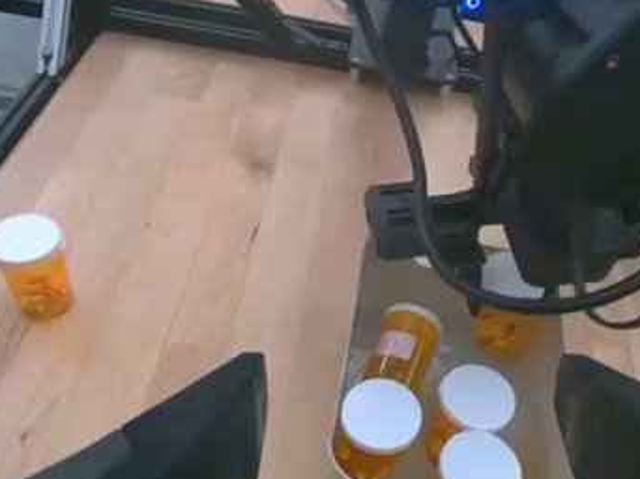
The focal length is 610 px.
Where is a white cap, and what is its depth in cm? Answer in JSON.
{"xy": [476, 466], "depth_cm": 32.7}
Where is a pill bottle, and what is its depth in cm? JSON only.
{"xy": [380, 408], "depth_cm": 34.2}
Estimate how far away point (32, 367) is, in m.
0.401
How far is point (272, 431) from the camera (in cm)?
39.8
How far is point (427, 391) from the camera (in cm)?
43.3
